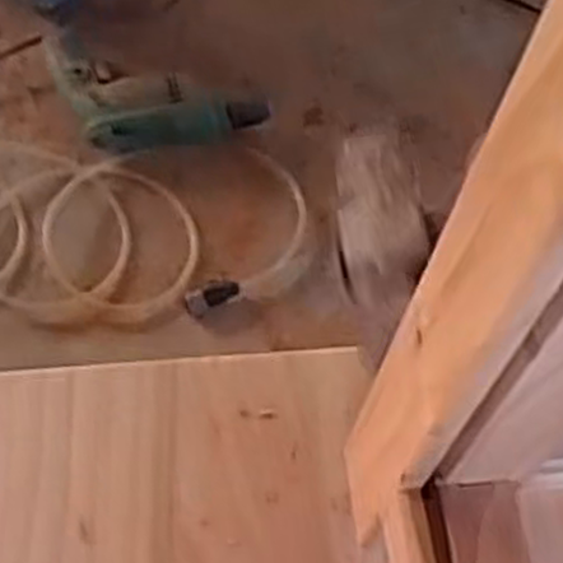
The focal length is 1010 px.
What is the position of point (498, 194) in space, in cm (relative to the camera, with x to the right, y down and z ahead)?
(6.4, -2.6, 29.9)

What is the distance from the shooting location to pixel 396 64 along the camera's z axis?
1.358 meters

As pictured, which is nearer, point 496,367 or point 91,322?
point 496,367

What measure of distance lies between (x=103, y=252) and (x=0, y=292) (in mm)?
121

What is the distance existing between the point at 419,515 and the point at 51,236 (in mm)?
840

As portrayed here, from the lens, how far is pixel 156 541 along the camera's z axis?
49.7cm

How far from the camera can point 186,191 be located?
1.197 m

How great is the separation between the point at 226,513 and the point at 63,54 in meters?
0.843

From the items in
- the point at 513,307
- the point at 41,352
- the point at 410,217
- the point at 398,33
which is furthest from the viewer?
the point at 398,33

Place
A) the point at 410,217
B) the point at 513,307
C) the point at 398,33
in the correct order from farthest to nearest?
the point at 398,33, the point at 410,217, the point at 513,307

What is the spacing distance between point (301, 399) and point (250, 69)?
90.1cm

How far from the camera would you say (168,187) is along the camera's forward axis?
1.202 metres

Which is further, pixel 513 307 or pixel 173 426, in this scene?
pixel 173 426

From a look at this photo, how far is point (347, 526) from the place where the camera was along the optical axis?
0.495m

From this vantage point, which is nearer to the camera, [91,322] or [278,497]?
[278,497]

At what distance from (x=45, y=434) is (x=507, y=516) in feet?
0.810

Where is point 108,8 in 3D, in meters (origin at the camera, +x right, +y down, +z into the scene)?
(-0.221, -0.351, 1.393)

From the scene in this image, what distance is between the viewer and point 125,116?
1.202m

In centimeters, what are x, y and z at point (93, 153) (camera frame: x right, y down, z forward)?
(-21.8, -14.6, 123.5)

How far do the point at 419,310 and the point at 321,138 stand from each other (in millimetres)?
885

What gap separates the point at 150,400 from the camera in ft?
1.746

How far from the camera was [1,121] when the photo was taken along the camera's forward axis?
4.221 ft

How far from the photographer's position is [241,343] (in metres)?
1.127
